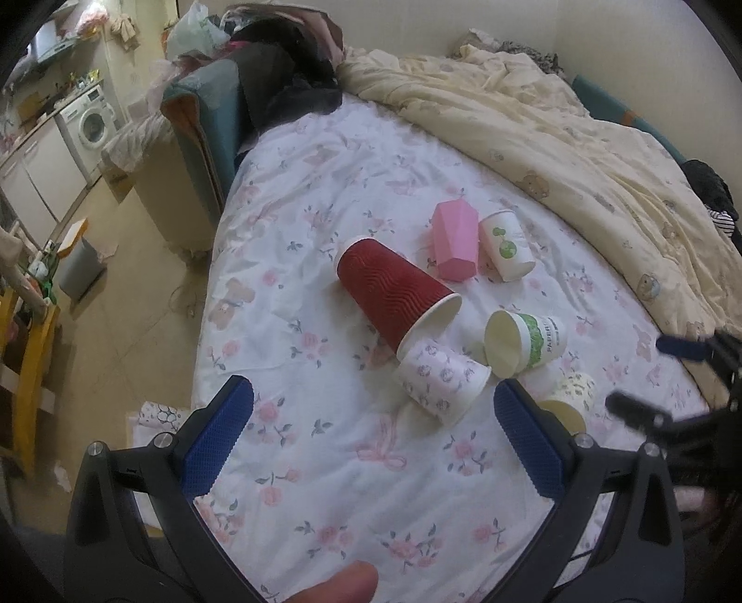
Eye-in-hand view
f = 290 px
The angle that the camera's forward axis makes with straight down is 31 degrees.
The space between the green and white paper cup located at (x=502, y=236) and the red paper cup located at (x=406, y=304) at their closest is 11.7 centimetres.
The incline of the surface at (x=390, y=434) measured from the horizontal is 0 degrees.
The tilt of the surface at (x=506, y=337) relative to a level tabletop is 90 degrees.
